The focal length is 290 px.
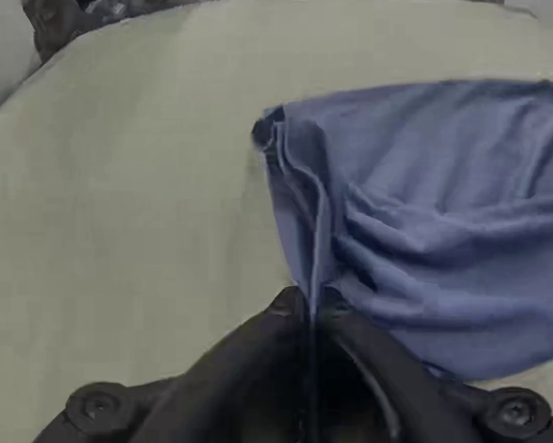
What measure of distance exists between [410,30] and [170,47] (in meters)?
0.472

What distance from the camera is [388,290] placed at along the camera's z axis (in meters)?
0.164

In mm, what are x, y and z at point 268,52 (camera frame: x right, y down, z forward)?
(-17, -261, 402)

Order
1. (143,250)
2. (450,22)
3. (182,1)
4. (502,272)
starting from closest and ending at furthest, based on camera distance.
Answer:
(502,272) < (143,250) < (450,22) < (182,1)

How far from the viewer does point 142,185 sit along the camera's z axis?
26.1cm

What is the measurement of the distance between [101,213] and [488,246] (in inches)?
12.53

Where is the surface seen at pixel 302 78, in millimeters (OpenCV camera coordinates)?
(31, -181, 339)

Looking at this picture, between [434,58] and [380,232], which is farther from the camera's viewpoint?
[434,58]

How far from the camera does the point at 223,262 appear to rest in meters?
0.205

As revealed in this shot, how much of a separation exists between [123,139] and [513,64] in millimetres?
598

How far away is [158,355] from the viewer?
17.0 centimetres

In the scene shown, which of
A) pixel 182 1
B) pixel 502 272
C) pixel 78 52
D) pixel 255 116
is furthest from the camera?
pixel 182 1

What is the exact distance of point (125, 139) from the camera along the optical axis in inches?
12.27

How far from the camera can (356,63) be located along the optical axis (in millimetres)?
350

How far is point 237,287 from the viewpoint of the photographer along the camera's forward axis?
193mm

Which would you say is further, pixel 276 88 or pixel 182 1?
pixel 182 1

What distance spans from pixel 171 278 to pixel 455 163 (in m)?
0.237

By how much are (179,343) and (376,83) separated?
33.9 centimetres

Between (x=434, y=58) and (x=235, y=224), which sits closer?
(x=235, y=224)

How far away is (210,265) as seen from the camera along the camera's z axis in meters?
0.205

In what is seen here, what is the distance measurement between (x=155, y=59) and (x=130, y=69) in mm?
51

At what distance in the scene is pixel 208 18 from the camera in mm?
582

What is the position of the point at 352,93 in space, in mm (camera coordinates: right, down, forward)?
(83, -140, 290)
